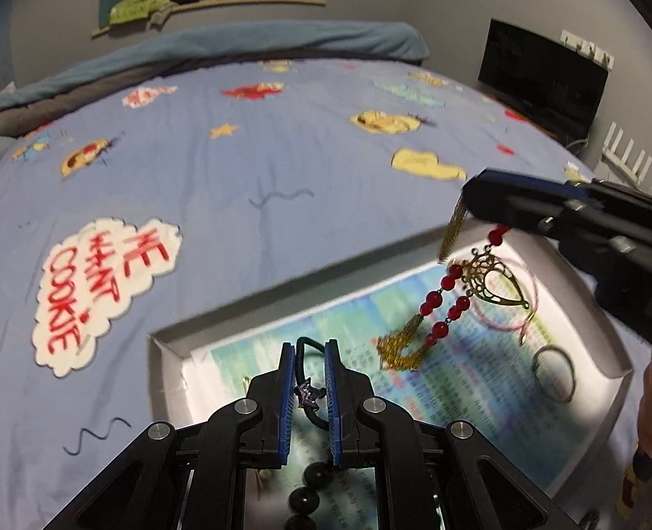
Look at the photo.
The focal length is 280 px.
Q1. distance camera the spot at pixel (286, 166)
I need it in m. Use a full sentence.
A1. In camera coordinates, the spot at pixel (286, 166) has a depth of 0.287 metres.

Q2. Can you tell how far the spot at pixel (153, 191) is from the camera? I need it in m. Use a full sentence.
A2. Measured from the camera, the spot at pixel (153, 191) is 0.252 metres away.

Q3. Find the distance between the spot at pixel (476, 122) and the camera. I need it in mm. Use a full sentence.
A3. The camera sees the spot at pixel (476, 122) at a depth of 484 millimetres.

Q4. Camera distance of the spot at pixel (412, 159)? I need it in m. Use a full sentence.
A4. From where the picture was taken, the spot at pixel (412, 159) is about 0.322 metres away.

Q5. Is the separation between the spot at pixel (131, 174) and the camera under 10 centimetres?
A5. No.

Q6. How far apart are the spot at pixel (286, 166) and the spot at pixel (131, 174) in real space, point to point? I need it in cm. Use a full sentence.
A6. Taking depth into account, the spot at pixel (286, 166) and the spot at pixel (131, 174) are 19.3 centimetres apart.

